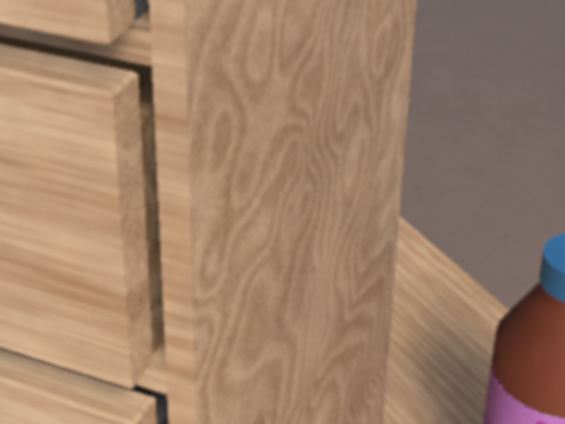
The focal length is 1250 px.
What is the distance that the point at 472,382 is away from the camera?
64.1 cm

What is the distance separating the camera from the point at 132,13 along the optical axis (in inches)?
10.80

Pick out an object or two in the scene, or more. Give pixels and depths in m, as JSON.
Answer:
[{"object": "bottle", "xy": [556, 408], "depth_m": 0.496}]

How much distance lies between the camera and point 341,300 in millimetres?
454

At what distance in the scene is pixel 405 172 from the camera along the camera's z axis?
192.2 cm
